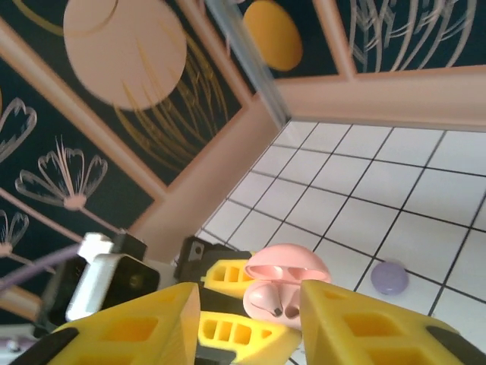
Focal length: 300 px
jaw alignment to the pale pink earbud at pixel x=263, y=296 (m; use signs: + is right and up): (0.009, -0.052)
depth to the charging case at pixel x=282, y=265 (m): 0.158
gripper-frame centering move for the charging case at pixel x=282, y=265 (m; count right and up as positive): (0.019, -0.036)
